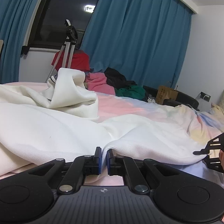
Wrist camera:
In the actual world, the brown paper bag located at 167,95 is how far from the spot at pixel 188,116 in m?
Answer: 1.15 meters
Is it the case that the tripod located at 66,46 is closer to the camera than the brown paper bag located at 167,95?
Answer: yes
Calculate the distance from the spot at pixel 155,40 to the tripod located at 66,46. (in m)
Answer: 1.45 meters
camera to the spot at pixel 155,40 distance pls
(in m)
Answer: 1.79 meters
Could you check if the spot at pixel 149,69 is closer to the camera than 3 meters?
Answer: yes
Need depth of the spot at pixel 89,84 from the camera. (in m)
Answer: 1.42 meters
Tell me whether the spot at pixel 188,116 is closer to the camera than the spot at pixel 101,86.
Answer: yes
